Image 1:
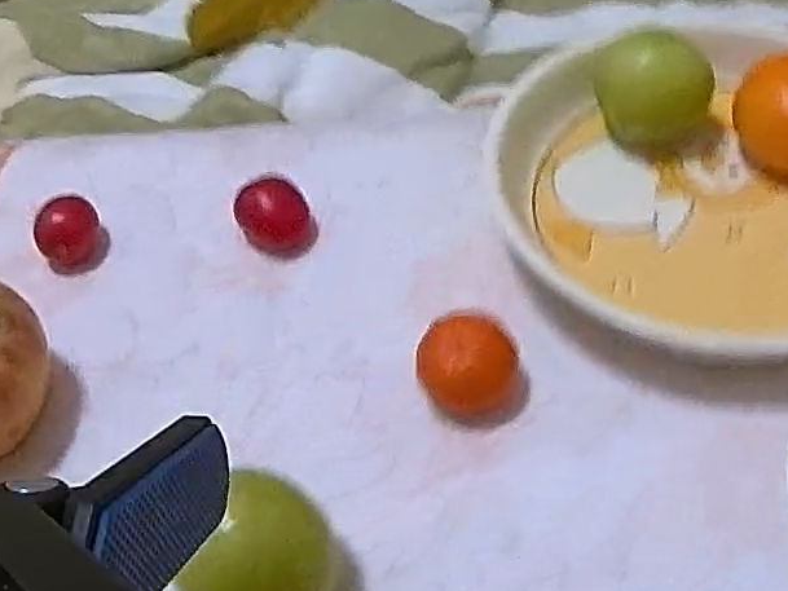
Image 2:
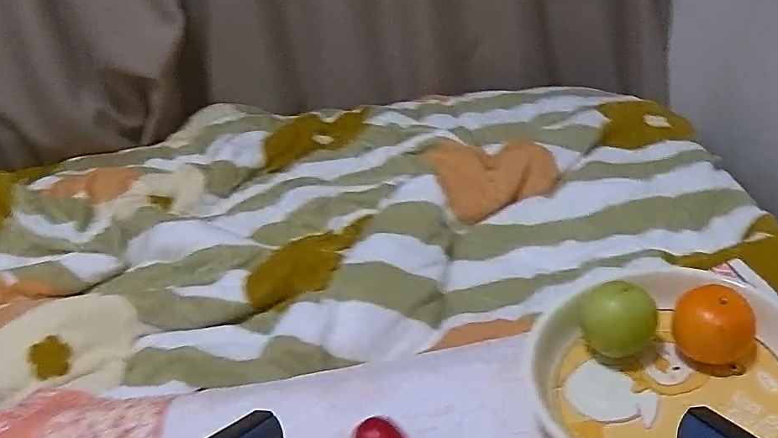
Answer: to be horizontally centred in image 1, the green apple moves left.
